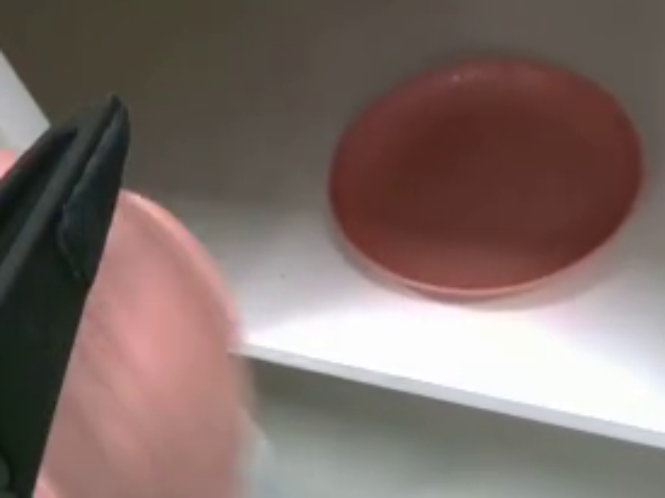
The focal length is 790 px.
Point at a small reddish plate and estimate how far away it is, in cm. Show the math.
Pixel: (487, 160)
Edges: (358, 249), (615, 99)
Size in the image = √((615 - 358)² + (249 - 99)²) = 298 px
Real size ≈ 15.0 cm
Depth = focal length · real size / size in the image = 790 · 15.0 / 298 = 39.8 cm
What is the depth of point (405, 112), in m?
0.428
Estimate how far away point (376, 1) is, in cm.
51.7
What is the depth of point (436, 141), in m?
0.413
